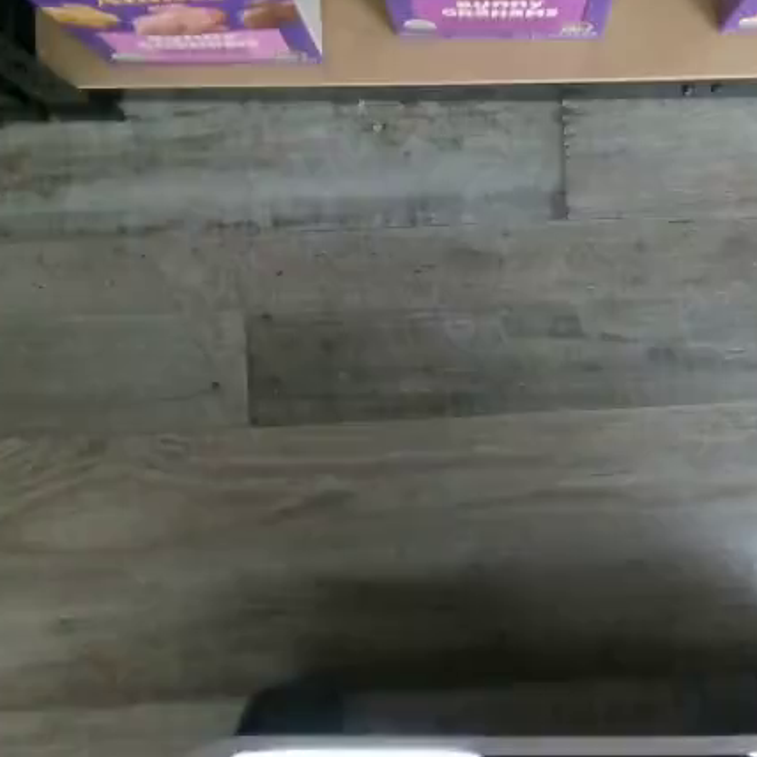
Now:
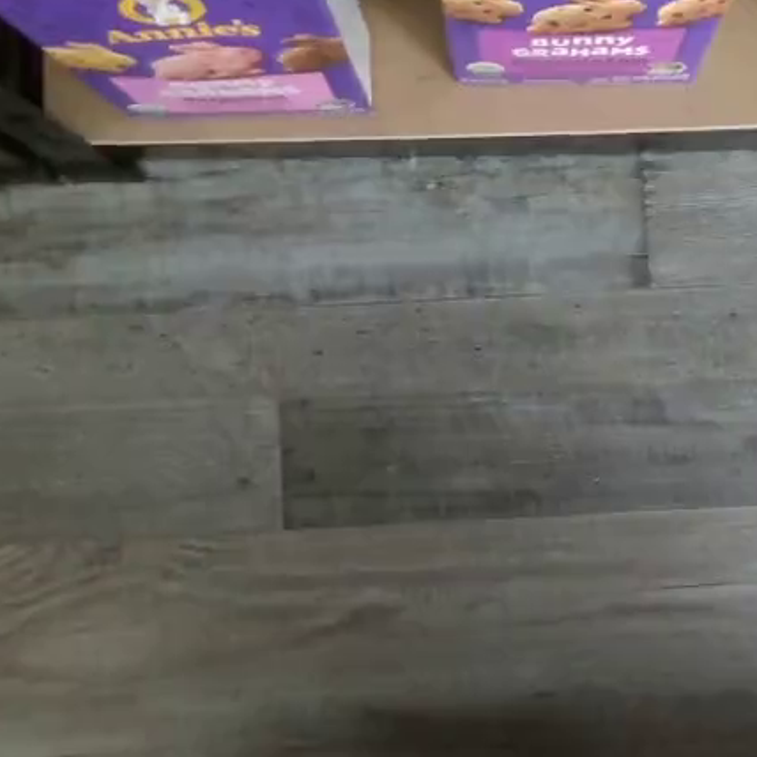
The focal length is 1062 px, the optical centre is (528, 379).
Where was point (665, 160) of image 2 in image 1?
[584, 106]
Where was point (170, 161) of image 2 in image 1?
[147, 102]
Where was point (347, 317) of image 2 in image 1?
[304, 243]
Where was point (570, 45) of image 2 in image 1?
[490, 7]
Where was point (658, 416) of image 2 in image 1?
[575, 330]
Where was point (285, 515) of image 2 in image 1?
[251, 414]
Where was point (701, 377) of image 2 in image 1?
[611, 297]
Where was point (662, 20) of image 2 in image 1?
out of view
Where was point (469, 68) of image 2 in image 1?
[406, 25]
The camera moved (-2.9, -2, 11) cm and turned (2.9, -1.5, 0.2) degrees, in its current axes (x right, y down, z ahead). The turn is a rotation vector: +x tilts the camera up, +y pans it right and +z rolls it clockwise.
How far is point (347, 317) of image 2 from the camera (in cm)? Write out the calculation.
In image 1: (304, 243)
Lens distortion: small
Without the rotation = (304, 243) rotated by (-2.9, 1.5, -0.2) degrees = (334, 299)
Disparity in y = 299 - 317 = -18 px
Pixels from centre = 299 - 379 = -80 px
Depth = (focal length * move down - pixels from centre * move ahead) / disparity = (1062 * (-2) - (-80) * 11) / (-18) = (-2124 - (-880)) / (-18) = -1244 / (-18) = 69.1 cm
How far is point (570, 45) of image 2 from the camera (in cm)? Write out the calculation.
In image 1: (490, 7)
Lens distortion: small
Without the rotation = (490, 7) rotated by (-2.9, 1.5, -0.2) degrees = (517, 67)
Disparity in x = 517 - 570 = -53 px
Pixels from centre = 517 - 528 = -11 px
Depth = (focal length * move right - pixels from centre * move ahead) / disparity = (1062 * (-2.9) - (-11) * 11) / (-53) = (-3079.8 - (-121)) / (-53) = -2958.8 / (-53) = 55.8 cm
